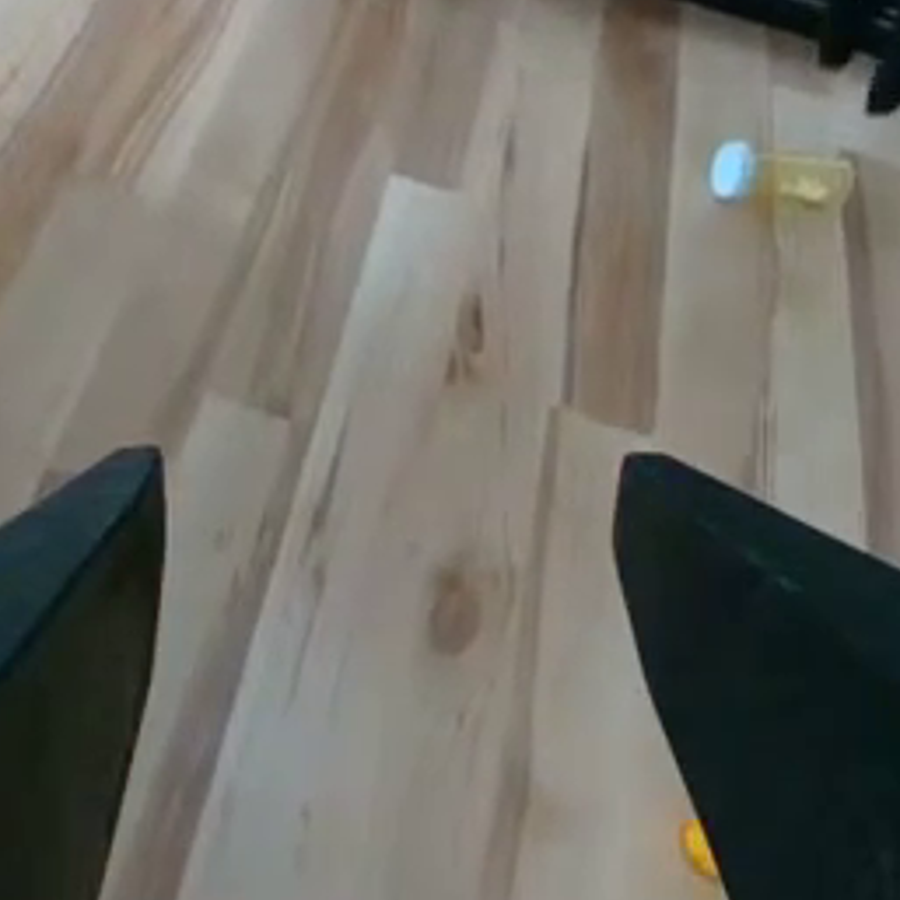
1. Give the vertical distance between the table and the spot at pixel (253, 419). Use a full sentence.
Relative to the table, the height of the spot at pixel (253, 419) is 0.000 meters.
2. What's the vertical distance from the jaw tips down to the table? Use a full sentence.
The fingertips are 0.276 meters off the table.
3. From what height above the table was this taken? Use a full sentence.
The lens's height over the table is 0.372 meters.
